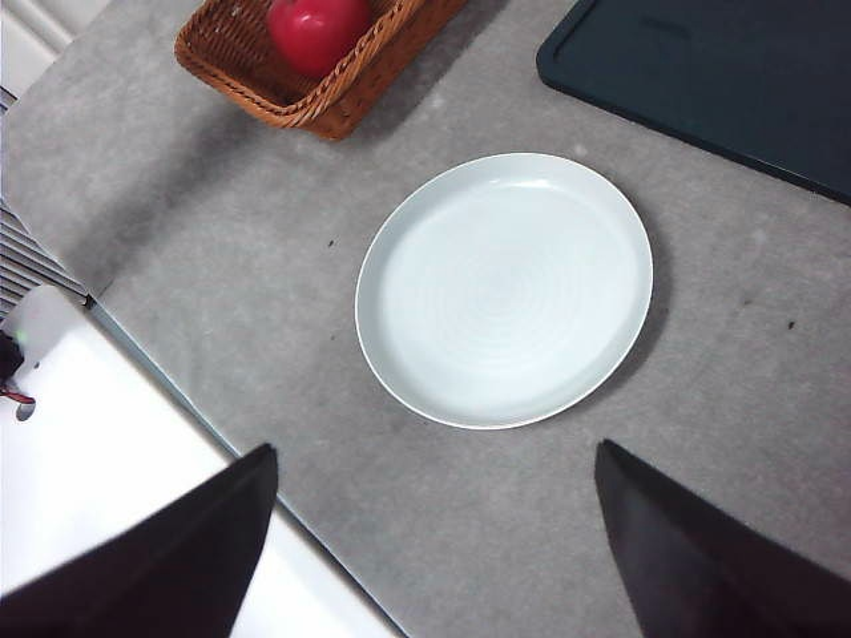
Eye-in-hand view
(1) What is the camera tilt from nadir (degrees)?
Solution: 31°.
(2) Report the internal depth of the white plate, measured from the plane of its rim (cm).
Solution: 1.4cm.
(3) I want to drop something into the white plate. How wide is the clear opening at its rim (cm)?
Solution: 17.6cm.
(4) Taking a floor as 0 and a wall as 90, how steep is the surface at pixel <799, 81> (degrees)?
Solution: 1°.
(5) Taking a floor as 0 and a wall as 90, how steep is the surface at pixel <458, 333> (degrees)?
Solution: 1°.
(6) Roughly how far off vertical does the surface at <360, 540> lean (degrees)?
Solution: 90°.
